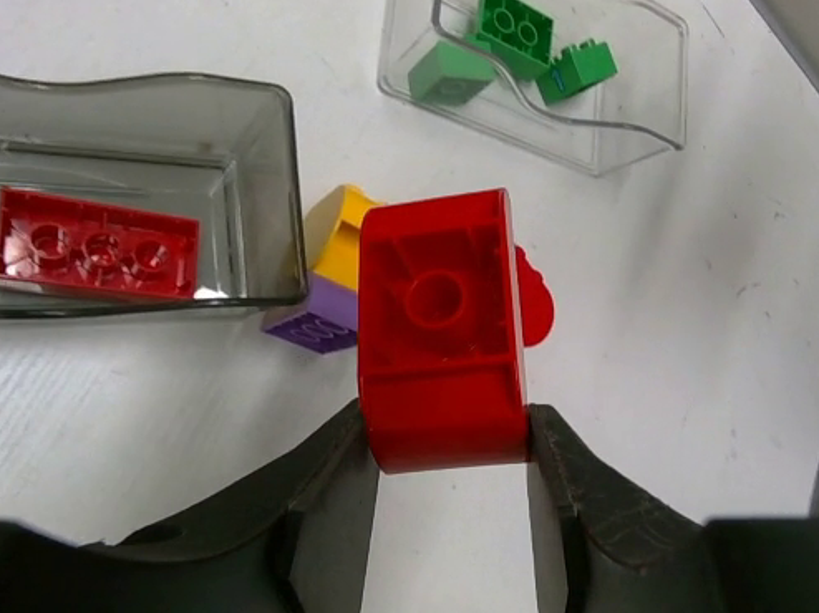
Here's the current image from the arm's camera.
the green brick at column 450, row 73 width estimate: 3.6 cm
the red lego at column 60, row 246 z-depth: 23.0 cm
